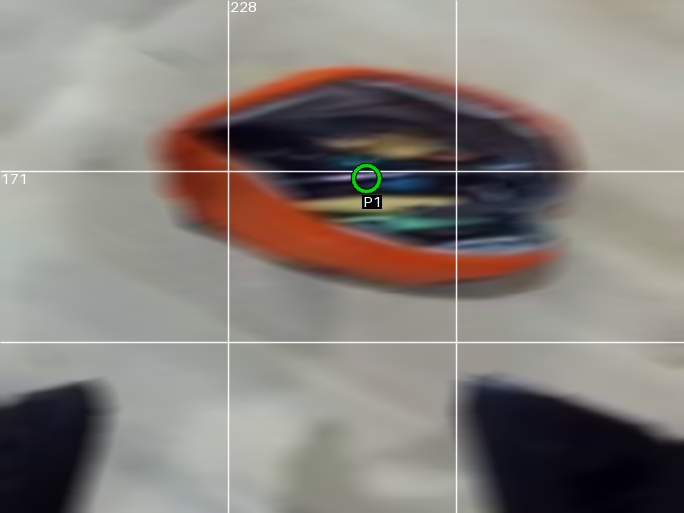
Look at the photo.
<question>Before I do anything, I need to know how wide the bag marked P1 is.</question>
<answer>about 11.5 cm</answer>
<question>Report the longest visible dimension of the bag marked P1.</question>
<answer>about 23.9 cm</answer>
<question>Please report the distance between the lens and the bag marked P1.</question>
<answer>about 45.5 cm</answer>
